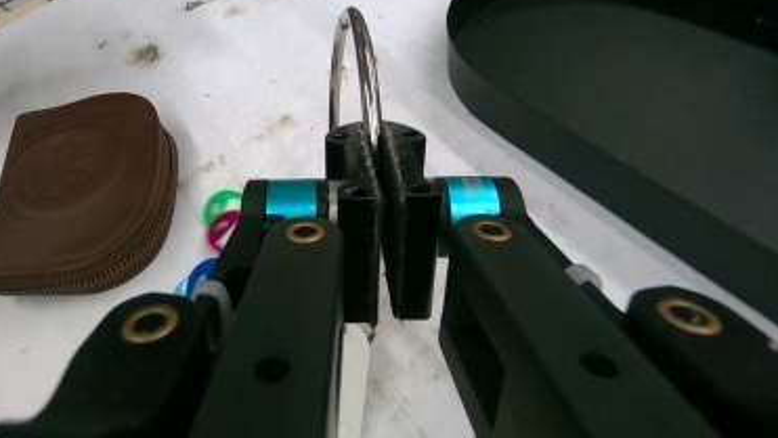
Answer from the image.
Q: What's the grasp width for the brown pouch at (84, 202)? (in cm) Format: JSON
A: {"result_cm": 8.7}
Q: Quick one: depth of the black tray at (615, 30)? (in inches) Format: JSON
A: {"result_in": 10.1}
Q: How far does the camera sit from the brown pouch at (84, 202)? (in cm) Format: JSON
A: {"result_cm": 21.1}
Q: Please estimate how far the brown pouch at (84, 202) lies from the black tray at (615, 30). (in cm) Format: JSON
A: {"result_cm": 29.5}
